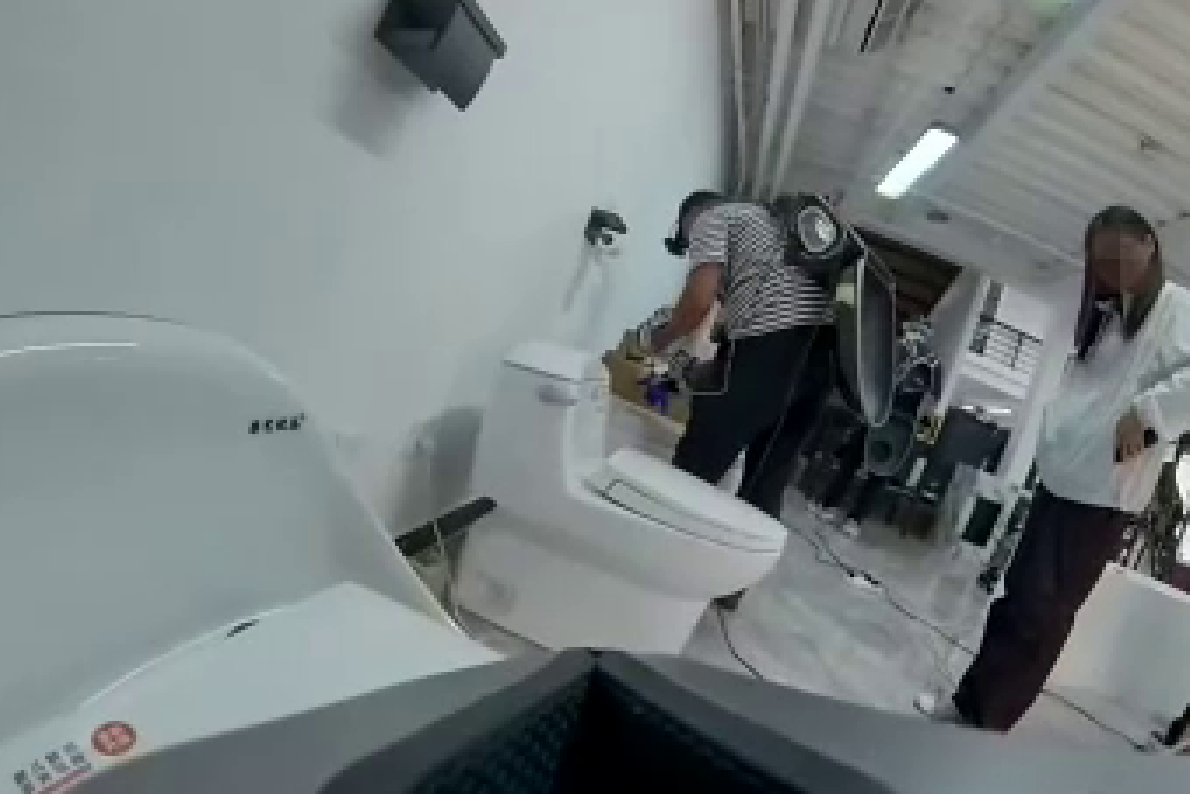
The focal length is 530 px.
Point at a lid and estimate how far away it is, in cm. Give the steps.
Pixel: (638, 484)
Edge pixels: (606, 468), (777, 548)
Span in pixels = sqrt((777 - 606)^2 + (548 - 468)^2) = 189 px
Physical span ≈ 39.1 cm
Distance from the camera = focal length * physical span / span in pixels = 530 * 39.1 / 189 = 109.6 cm
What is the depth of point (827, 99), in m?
3.06
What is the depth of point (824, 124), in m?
3.35
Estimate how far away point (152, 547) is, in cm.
26.2
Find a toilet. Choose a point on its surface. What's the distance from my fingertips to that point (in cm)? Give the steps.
Where the fingertips would meet: at (633, 642), depth ≈ 11.0 cm
Toilet: at (589, 550), depth ≈ 111.4 cm
Ahead = object depth - fingertip depth = 111.4 - 11.0 = 100.4 cm
Right of the fingertips ≈ -2.5 cm
Down from the fingertips ≈ 27.4 cm
Total distance = sqrt(ahead^2 + right^2 + down^2) = sqrt(100.4^2 + (-2.5)^2 + 27.4^2) = 104.1 cm
